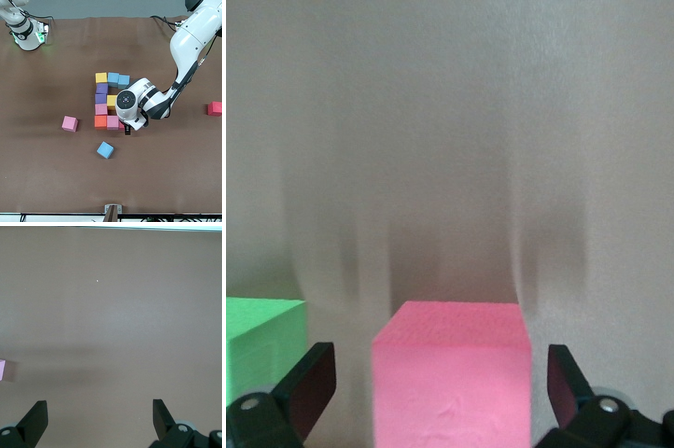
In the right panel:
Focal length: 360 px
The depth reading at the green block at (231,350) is 14.6 cm.
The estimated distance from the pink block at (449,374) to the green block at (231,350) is 8.9 cm.
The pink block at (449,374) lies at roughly 12.5 cm from the camera.
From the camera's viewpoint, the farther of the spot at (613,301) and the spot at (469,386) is the spot at (613,301).
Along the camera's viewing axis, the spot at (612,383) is 18.4 cm out.
